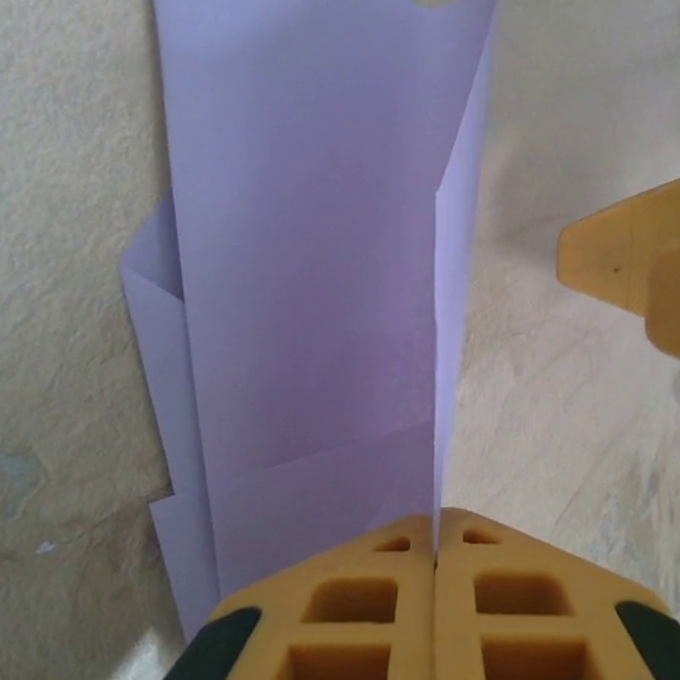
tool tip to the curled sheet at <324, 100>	9.2 cm.
